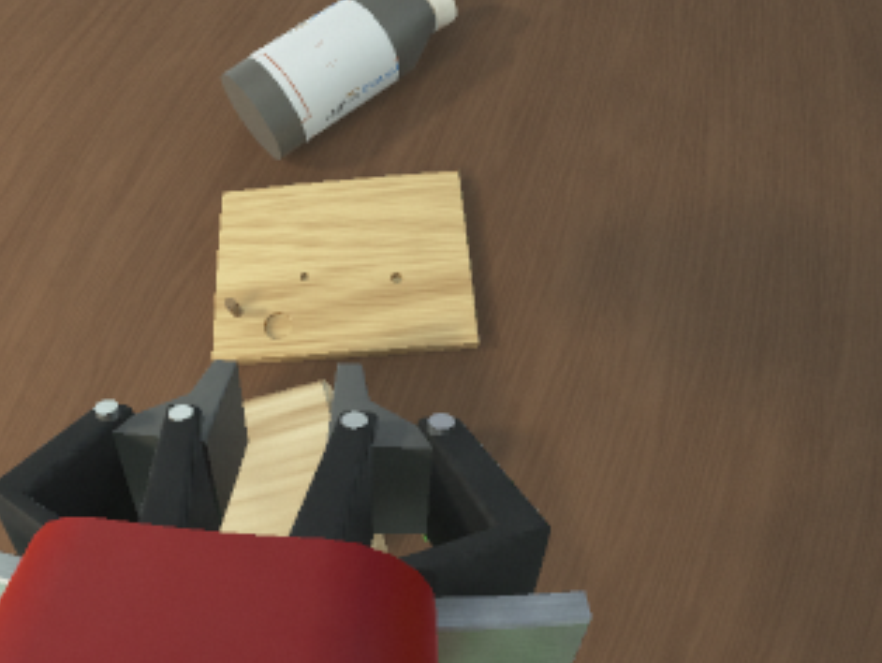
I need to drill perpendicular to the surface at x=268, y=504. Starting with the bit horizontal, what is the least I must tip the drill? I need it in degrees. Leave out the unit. 90
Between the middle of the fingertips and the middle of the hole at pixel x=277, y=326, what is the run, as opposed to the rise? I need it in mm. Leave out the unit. 71
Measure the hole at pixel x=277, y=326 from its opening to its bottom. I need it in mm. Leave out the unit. 3
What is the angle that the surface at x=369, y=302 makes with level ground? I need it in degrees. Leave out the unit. 0
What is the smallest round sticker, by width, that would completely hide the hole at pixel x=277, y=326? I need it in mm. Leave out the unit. 13
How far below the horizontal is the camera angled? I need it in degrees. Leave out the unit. 71
